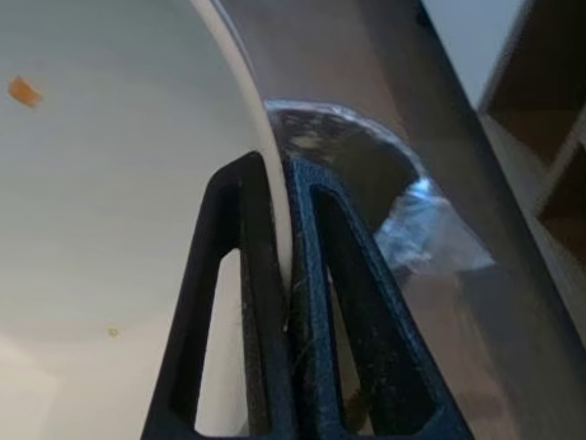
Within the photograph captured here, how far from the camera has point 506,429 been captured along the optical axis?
90.9 cm

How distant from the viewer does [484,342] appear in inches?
38.87

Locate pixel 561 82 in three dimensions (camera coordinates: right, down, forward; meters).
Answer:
(0.333, -0.174, 1.069)

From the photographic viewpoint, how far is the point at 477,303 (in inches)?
40.42

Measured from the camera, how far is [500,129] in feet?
3.481

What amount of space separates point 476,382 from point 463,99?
50.0 centimetres

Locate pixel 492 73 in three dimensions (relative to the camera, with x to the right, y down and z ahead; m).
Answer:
(0.245, -0.184, 1.056)

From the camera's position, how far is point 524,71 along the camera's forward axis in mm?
1048

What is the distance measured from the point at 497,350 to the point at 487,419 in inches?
3.92

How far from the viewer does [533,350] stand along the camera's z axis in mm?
991

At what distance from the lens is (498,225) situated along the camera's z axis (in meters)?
1.118

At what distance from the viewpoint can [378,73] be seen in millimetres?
1295

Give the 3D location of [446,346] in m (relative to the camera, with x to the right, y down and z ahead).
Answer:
(0.173, 0.147, 0.975)

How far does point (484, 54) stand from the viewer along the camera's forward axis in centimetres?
107.7
